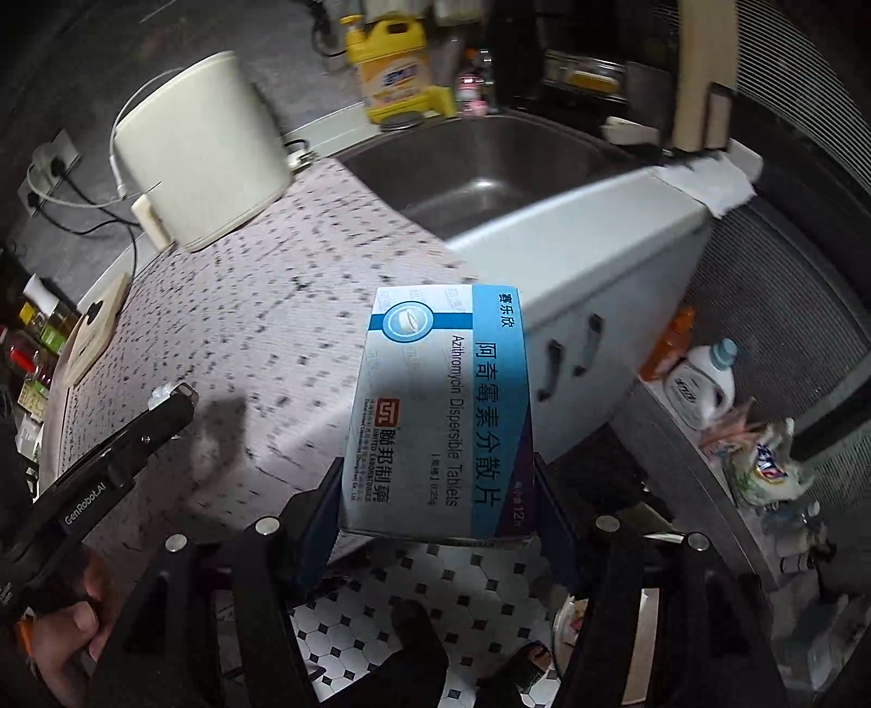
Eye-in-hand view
**Question:** A person facing the same way as the camera: which side of the cabinet handles is the white detergent bottle at (703, 385) on for them, right or left?
**Answer:** Right

**Question:** If a point cloud filter discards everything nearer than a cutoff distance, which of the white detergent bottle at (703, 385) or the cabinet handles could survive while the other is cut?
**Answer:** The white detergent bottle

**Question:** A pointer held at the white detergent bottle at (703, 385) should indicate the cabinet handles. Which way in the image does it aim horizontally, right or left?
**Answer:** Left

**Question:** Were the two exactly the same model, which would appear bigger in this gripper's view, the white detergent bottle at (703, 385) or the cabinet handles?
**Answer:** The cabinet handles

